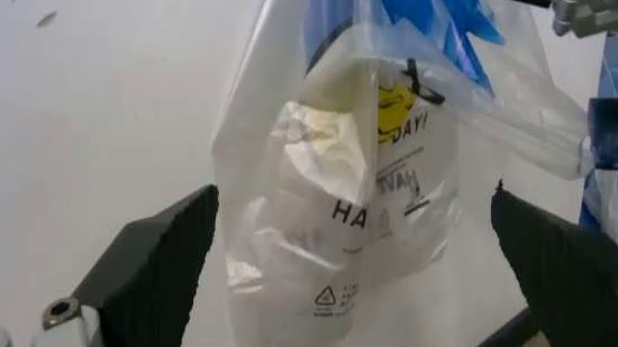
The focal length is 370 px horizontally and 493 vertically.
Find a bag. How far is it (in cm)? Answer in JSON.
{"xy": [382, 46], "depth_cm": 26.8}
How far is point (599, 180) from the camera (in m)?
0.738
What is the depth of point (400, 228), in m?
0.422
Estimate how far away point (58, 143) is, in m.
0.243
